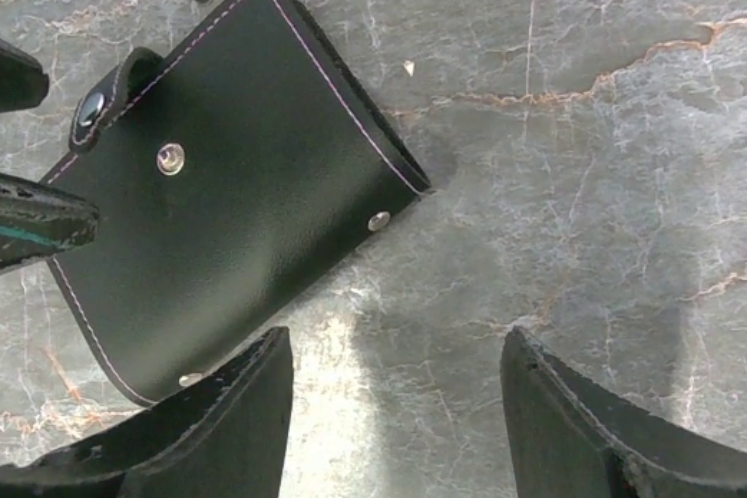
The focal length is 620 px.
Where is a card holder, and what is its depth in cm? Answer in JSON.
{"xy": [243, 167], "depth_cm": 16.5}
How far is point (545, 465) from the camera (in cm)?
10.3
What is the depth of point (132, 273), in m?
0.175
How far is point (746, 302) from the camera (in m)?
0.148
